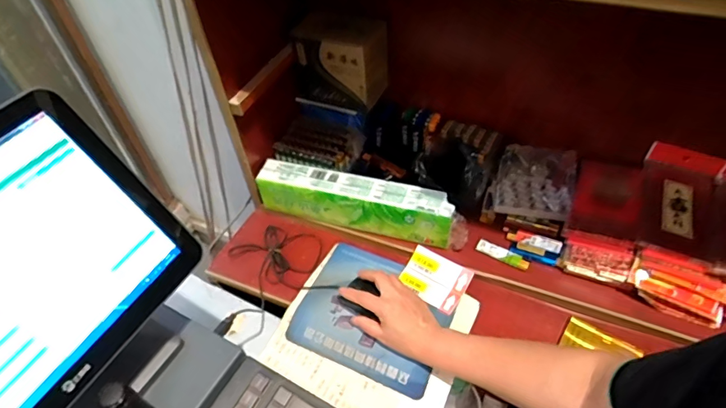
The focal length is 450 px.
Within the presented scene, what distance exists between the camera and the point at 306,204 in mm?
735

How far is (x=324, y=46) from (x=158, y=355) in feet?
1.611

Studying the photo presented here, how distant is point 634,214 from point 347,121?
1.553 ft

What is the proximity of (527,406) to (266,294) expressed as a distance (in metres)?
0.397

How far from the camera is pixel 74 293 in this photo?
370mm

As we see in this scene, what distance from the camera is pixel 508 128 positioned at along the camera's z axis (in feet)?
2.909

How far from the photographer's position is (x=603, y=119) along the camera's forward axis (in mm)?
731

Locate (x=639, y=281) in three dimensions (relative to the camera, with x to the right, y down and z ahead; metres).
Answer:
(0.370, 0.104, 0.600)

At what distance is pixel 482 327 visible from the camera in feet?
2.068

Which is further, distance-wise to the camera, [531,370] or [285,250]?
[285,250]

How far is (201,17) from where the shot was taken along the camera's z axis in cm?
56.4

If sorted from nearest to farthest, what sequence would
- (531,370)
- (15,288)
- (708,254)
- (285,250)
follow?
(15,288) → (531,370) → (708,254) → (285,250)

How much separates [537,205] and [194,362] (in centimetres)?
54.5

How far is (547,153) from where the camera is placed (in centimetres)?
72.0

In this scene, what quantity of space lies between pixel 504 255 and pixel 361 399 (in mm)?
293

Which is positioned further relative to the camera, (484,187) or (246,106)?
(484,187)

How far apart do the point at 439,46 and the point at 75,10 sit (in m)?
0.656

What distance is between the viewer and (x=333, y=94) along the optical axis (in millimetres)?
764

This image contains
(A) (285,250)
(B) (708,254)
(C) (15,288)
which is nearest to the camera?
(C) (15,288)

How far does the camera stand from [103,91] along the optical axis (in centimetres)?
87.0

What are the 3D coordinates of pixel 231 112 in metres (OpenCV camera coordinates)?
(-0.191, -0.134, 0.656)

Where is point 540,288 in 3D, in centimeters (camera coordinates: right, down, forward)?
(25.2, 12.1, 64.1)
